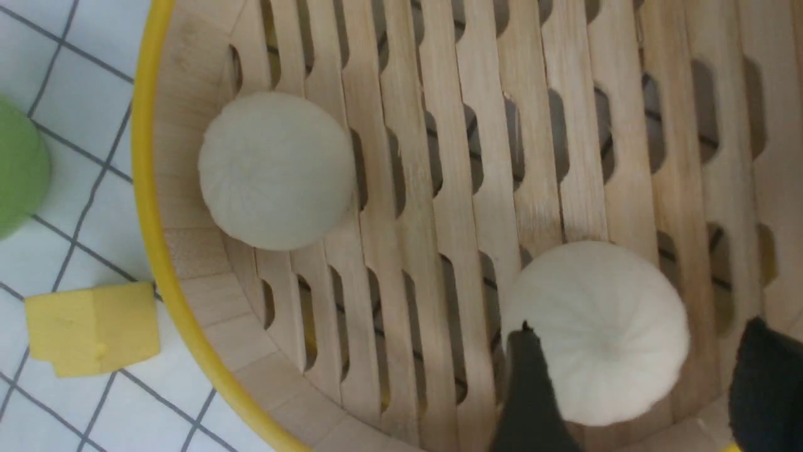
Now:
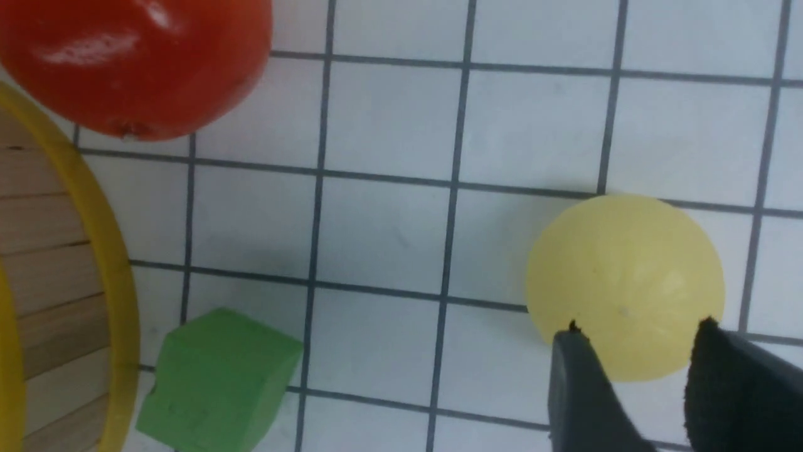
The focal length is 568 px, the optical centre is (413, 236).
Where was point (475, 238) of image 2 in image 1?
out of view
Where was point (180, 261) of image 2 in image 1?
out of view
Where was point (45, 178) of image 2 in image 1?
out of view
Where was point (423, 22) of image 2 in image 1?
out of view
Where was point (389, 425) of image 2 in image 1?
out of view
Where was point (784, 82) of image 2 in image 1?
out of view
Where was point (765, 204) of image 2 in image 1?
out of view
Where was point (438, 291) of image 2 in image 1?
out of view
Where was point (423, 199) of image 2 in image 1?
out of view
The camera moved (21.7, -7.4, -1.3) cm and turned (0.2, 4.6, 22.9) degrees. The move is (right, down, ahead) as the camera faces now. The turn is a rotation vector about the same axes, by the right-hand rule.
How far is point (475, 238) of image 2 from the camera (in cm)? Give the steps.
In image 1: out of view, so can't triangulate
Depth by eye: about 19.6 cm
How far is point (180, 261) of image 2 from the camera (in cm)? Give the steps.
In image 1: out of view, so can't triangulate
Depth by eye: about 21.5 cm
